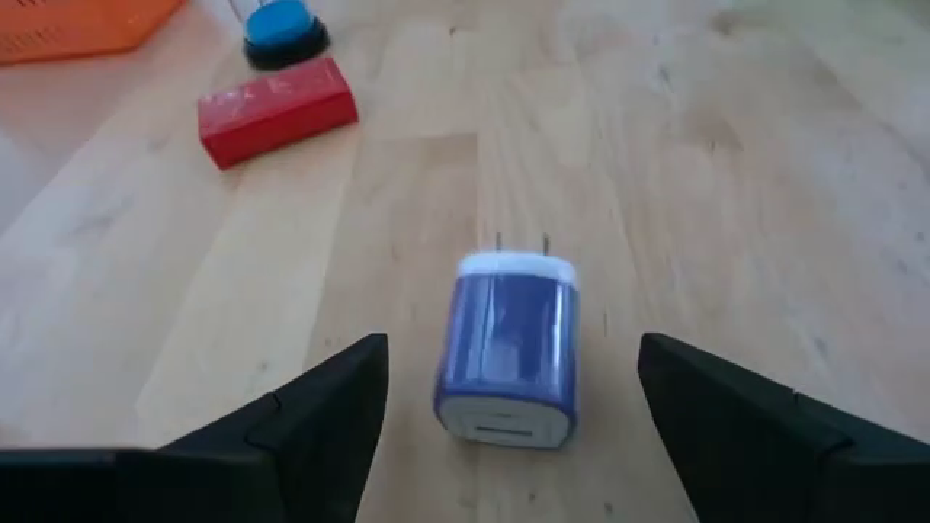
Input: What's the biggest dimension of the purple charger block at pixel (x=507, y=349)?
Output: 4.3 cm
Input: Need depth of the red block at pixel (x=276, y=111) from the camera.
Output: 18.7 cm
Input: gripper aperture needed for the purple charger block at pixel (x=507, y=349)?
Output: 2.6 cm
